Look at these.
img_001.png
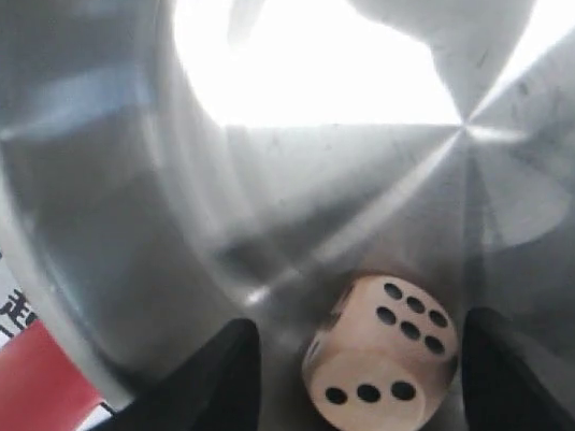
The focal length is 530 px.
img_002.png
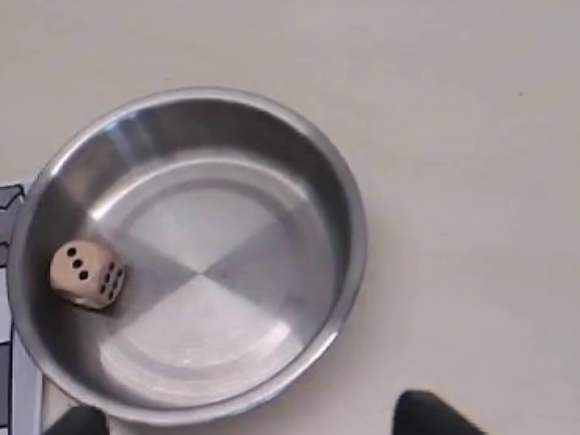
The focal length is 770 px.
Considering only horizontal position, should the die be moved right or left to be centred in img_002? right
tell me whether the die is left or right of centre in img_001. right
